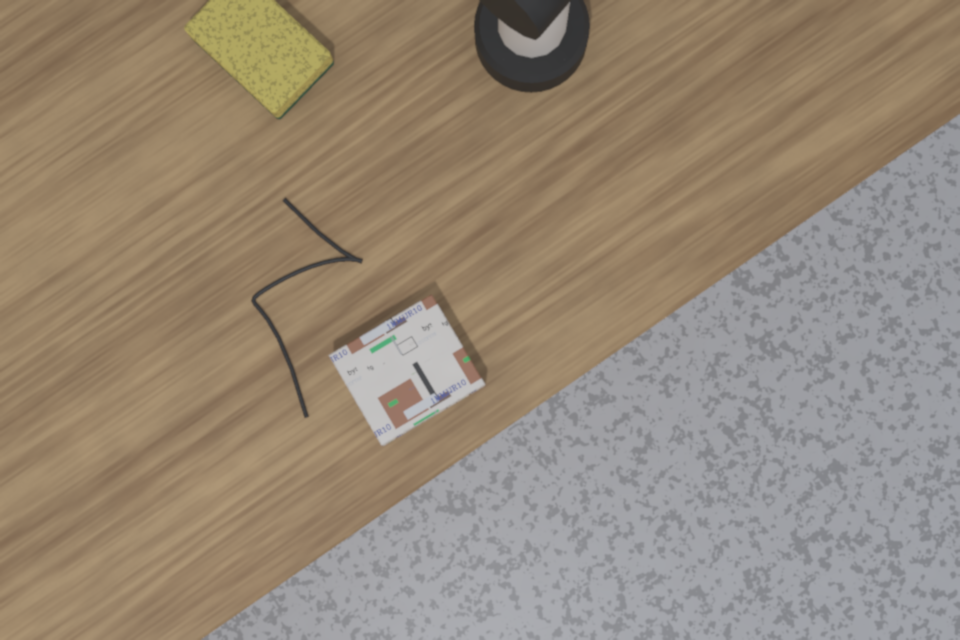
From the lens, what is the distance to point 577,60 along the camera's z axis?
938 millimetres

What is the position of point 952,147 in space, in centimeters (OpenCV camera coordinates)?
(60.5, -22.1, 170.7)

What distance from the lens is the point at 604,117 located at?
3.168ft

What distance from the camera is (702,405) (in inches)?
66.29

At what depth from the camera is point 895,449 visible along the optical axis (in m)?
1.675

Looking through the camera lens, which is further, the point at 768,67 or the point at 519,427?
the point at 519,427

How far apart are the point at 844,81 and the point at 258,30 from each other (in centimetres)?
42.3

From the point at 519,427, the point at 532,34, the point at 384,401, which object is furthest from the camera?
the point at 519,427

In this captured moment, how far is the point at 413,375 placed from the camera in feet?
3.029

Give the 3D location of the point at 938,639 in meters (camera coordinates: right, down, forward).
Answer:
(0.568, 0.396, 1.653)

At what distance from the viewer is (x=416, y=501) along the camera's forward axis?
167.9 cm

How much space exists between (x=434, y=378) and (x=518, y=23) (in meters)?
0.251

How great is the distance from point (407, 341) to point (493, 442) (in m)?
0.775

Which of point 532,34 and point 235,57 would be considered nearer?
point 532,34

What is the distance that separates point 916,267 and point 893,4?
2.576ft

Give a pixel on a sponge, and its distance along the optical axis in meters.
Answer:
(261, 50), 0.949 meters

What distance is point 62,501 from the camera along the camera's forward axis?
94.8 centimetres

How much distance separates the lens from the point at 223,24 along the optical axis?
0.951m
